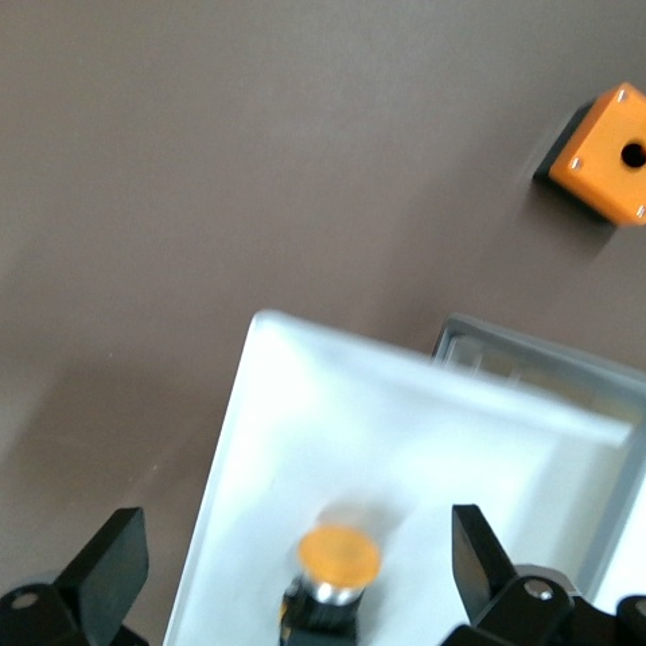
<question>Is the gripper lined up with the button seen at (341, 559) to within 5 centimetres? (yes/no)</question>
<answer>no</answer>
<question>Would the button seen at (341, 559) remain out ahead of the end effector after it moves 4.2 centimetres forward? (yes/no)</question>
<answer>yes</answer>
